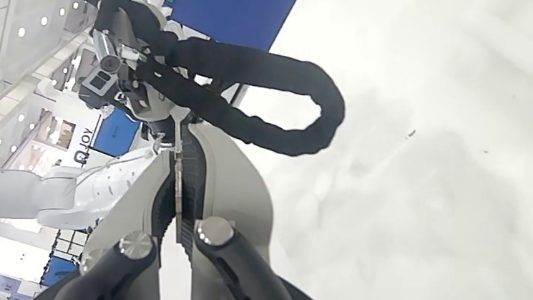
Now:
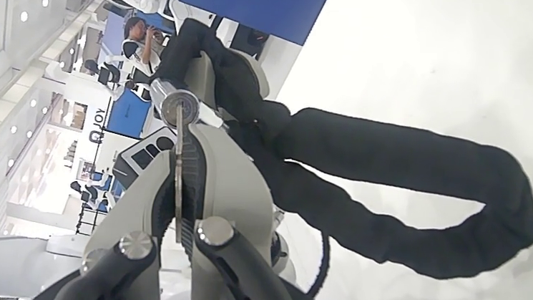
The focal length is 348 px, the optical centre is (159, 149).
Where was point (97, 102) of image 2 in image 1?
[86, 122]
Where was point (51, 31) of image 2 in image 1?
[46, 49]
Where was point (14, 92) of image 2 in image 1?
[3, 105]
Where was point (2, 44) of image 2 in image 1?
out of view
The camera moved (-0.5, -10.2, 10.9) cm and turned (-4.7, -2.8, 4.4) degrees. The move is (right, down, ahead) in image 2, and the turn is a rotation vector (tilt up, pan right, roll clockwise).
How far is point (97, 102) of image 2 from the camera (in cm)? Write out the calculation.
In image 1: (86, 122)
Lens distortion: small
Without the rotation = (86, 122) rotated by (4.7, 2.8, -4.4) degrees = (100, 98)
Shift in y = 98 - 102 = -4 px, too small to triangulate
Depth by eye ~ 551.8 cm
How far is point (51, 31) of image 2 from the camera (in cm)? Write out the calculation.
In image 1: (46, 49)
Lens distortion: small
Without the rotation = (46, 49) rotated by (4.7, 2.8, -4.4) degrees = (53, 28)
Shift in y = 28 - 31 = -3 px, too small to triangulate
Depth by eye ~ 610.3 cm
